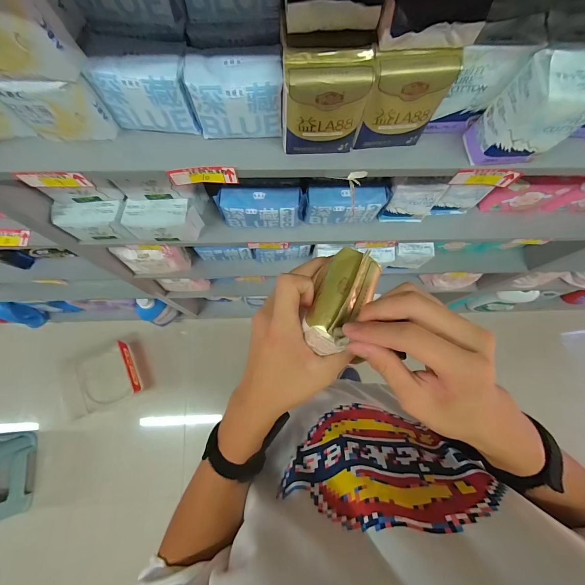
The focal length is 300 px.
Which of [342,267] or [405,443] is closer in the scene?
[342,267]

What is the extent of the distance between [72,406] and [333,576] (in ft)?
5.735

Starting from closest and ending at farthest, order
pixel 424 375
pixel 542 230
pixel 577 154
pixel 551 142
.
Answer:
pixel 424 375 < pixel 551 142 < pixel 577 154 < pixel 542 230

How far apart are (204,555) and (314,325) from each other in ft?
0.884

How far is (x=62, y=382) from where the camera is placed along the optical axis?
5.023 ft

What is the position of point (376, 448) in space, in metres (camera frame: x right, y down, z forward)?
(0.091, 0.169, 0.323)

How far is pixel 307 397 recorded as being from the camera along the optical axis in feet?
0.945

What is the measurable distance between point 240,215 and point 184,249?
32.9 cm

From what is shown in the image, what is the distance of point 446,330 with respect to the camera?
0.204 meters

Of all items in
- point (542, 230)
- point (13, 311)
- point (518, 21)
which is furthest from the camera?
point (13, 311)

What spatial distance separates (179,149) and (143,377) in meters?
1.331

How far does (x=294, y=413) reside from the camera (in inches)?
16.60

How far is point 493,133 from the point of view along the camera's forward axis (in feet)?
1.202

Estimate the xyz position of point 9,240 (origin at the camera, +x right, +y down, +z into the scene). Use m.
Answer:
(-0.586, -0.108, 0.618)

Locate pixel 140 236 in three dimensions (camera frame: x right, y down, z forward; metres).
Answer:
(-0.295, -0.109, 0.581)

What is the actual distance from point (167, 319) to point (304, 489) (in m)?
1.232

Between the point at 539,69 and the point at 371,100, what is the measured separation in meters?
0.164

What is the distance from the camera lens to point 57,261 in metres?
1.214

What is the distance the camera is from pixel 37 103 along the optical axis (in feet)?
1.117

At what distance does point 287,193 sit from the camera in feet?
1.848

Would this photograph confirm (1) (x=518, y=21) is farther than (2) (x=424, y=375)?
Yes

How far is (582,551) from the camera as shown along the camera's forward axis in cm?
20.2

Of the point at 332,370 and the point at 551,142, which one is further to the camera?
the point at 551,142
